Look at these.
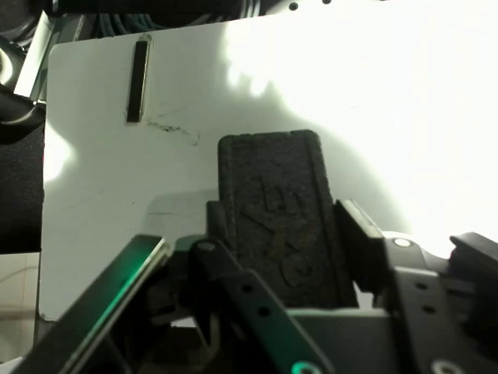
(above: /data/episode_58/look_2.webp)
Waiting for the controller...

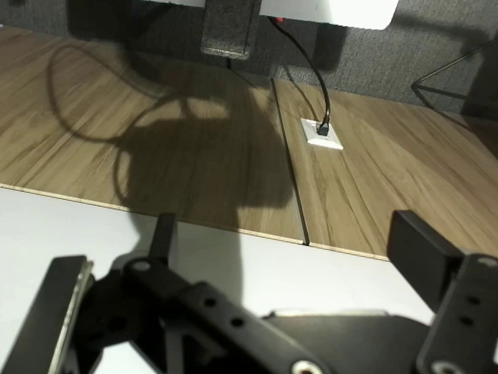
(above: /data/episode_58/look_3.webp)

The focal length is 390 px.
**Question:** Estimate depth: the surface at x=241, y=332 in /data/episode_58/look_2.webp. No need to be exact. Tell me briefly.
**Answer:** The surface at x=241, y=332 in /data/episode_58/look_2.webp is at a depth of 84mm.

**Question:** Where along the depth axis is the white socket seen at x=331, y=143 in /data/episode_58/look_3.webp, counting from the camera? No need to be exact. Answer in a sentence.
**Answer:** From the lens, the white socket seen at x=331, y=143 in /data/episode_58/look_3.webp is about 939mm away.

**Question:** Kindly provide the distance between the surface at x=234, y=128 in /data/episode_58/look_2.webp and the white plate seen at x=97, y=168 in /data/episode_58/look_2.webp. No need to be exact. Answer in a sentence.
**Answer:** A straight line from the surface at x=234, y=128 in /data/episode_58/look_2.webp to the white plate seen at x=97, y=168 in /data/episode_58/look_2.webp would be 101mm long.

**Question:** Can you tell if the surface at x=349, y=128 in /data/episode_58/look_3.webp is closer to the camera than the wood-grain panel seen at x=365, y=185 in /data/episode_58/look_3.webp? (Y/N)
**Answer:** N.

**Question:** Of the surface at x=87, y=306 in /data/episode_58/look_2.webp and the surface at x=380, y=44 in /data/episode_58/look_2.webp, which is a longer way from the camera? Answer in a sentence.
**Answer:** Depth comparison of the surface at x=87, y=306 in /data/episode_58/look_2.webp and the surface at x=380, y=44 in /data/episode_58/look_2.webp: the farther is the surface at x=380, y=44 in /data/episode_58/look_2.webp.

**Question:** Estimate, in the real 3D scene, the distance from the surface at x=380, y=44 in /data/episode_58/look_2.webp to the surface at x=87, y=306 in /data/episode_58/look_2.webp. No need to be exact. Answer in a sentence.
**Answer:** A string stretched from the surface at x=380, y=44 in /data/episode_58/look_2.webp to the surface at x=87, y=306 in /data/episode_58/look_2.webp would measure 235mm.

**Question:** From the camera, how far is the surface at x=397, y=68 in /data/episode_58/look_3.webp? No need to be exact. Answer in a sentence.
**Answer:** The surface at x=397, y=68 in /data/episode_58/look_3.webp lies at roughly 1293mm from the camera.

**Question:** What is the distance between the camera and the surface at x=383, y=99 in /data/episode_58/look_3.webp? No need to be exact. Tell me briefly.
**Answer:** The camera depth at the surface at x=383, y=99 in /data/episode_58/look_3.webp is 1345mm.

